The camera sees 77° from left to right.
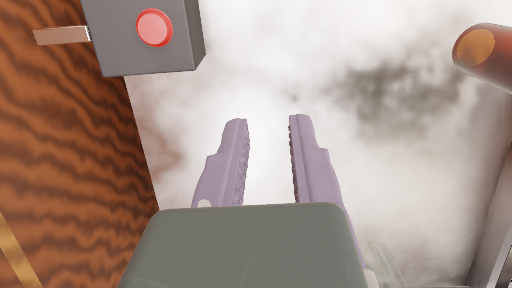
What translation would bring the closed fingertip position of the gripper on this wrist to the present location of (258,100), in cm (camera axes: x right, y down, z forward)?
(-0.3, -5.1, 25.6)

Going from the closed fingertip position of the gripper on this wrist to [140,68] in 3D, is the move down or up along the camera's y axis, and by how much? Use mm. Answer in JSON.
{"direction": "up", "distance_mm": 71}

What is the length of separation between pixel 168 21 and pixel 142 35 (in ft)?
0.093

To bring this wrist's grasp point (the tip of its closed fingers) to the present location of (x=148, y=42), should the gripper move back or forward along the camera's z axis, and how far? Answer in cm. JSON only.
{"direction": "forward", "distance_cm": 14.2}

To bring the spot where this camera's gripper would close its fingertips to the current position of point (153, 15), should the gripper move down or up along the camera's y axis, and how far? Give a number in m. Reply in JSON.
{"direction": "up", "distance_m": 0.113}

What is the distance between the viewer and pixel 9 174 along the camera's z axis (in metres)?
0.356

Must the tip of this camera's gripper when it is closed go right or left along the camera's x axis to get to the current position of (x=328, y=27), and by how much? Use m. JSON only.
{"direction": "right", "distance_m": 0.080}

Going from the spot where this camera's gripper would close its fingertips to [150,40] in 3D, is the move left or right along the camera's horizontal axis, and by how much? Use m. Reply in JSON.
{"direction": "left", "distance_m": 0.109}

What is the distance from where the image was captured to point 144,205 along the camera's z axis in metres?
0.727

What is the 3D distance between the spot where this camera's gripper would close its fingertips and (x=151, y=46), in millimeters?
209

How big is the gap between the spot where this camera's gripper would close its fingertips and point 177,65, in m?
0.197

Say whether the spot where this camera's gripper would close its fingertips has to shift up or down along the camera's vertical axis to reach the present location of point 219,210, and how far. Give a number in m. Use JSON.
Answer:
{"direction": "down", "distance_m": 0.017}

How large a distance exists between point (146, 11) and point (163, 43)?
1.25 inches

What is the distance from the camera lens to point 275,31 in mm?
385

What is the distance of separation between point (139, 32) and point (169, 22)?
3.0 centimetres

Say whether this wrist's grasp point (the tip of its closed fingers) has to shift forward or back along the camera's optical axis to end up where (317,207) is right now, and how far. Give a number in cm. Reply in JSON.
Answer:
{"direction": "back", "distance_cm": 12.0}

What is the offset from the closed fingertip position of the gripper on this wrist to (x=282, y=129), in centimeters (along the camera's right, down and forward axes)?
(3.0, -1.3, 27.6)

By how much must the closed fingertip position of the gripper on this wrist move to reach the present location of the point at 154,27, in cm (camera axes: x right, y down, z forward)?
(-10.3, -10.4, 13.6)

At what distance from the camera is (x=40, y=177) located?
0.404 metres

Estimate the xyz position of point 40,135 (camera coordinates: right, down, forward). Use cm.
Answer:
(-27.5, -1.1, 40.9)
